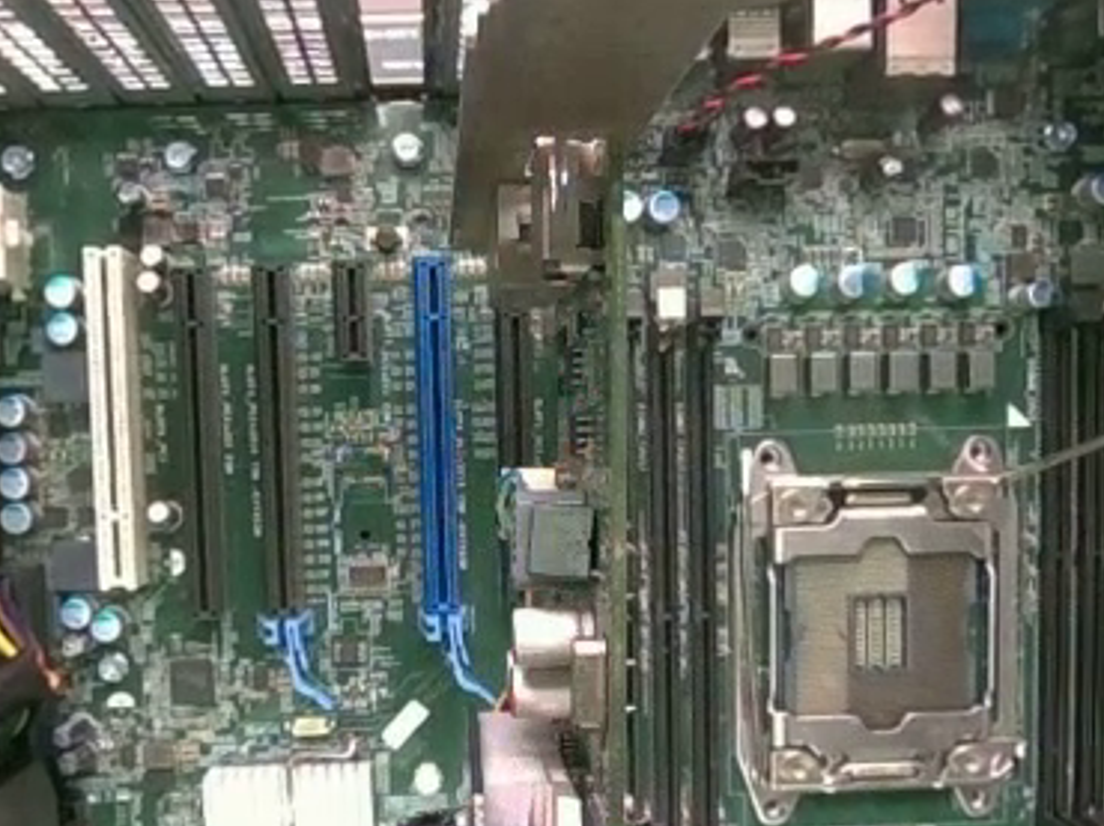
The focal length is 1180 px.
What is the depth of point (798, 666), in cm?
31.0
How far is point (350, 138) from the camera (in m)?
0.302
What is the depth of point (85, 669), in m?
0.309
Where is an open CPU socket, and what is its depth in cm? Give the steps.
Location: (875, 612)
Edges: (872, 478), (880, 788)
Size in the image = √((880 - 872)² + (788 - 478)²) = 310 px
Actual size ≈ 8.2 cm
Distance from the camera = focal length · actual size / size in the image = 1180 · 8.2 / 310 = 31.2 cm
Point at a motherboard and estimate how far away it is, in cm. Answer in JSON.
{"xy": [344, 508], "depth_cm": 30.7}
